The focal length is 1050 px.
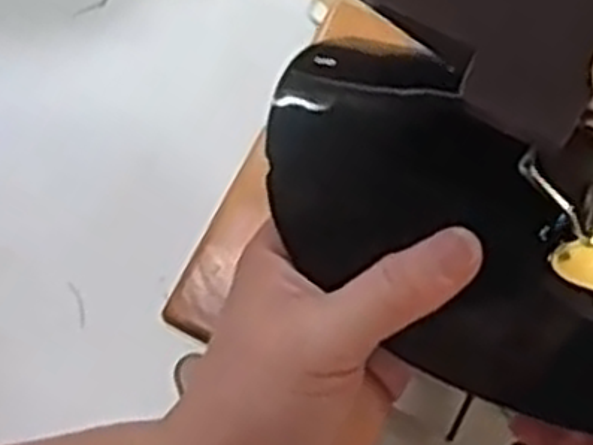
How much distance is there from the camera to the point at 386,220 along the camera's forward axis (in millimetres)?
323

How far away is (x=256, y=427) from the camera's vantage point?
308mm

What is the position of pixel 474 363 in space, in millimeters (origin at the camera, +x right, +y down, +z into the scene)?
(55, 44, 327)

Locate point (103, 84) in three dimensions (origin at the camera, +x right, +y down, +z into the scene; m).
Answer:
(-0.100, -0.072, 0.553)

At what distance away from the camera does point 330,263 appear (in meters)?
0.323

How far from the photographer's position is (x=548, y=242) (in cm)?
31.9

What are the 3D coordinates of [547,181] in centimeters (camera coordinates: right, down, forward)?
(7.1, -1.1, 29.7)

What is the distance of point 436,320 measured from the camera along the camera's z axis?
322mm

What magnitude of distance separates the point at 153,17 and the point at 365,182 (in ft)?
0.938

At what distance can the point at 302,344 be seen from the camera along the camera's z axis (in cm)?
30.7

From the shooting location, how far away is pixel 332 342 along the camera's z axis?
0.306 metres

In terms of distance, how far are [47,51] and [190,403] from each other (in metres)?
0.290

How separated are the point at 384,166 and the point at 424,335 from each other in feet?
0.174

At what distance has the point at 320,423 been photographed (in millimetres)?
311

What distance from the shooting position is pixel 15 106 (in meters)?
0.544

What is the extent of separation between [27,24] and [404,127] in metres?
0.308

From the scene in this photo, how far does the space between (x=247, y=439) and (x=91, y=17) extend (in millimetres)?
327

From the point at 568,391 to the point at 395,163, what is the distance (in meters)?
0.092
